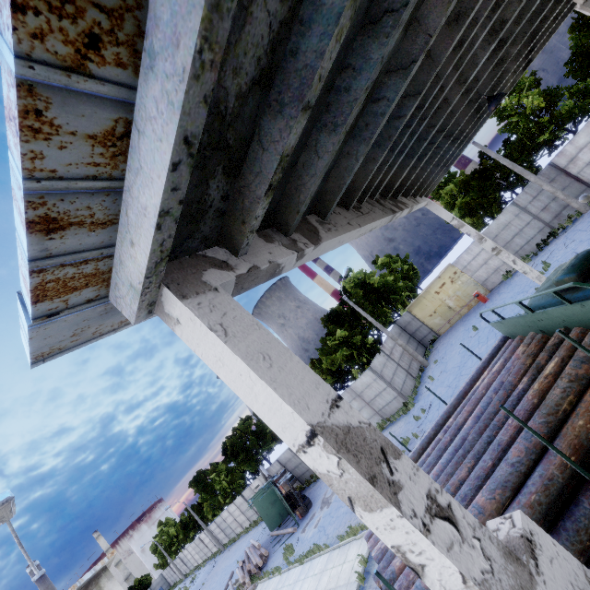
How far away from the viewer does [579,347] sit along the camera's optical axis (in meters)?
4.36

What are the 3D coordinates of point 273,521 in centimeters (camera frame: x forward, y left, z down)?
(2670, 196, 2049)

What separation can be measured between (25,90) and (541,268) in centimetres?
2422

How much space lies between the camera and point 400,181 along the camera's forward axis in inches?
318

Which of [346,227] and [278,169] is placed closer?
[278,169]

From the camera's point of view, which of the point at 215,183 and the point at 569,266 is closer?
the point at 215,183

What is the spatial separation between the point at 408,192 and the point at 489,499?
8665 mm

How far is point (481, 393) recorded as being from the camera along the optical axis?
6312 mm

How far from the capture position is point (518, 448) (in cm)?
443

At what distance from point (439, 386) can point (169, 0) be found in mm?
21638

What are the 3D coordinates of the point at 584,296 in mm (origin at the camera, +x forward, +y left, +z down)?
(5645, -5548, 26)

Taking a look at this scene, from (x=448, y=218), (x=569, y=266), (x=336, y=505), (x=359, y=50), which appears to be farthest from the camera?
(x=336, y=505)

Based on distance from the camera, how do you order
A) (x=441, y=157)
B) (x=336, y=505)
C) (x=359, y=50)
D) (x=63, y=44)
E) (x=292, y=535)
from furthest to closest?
(x=292, y=535)
(x=336, y=505)
(x=441, y=157)
(x=359, y=50)
(x=63, y=44)

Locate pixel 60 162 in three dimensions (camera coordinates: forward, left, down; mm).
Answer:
(1311, 1042, -588)

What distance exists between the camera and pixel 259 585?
20.7 metres

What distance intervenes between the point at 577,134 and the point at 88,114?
91.1ft

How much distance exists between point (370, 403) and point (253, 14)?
2470 centimetres

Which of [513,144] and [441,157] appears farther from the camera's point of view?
[513,144]

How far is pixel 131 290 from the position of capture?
192 centimetres

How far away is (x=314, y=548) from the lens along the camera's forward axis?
54.7 ft

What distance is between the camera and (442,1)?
10.4ft

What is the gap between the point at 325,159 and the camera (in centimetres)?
305

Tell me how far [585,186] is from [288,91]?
87.5 feet
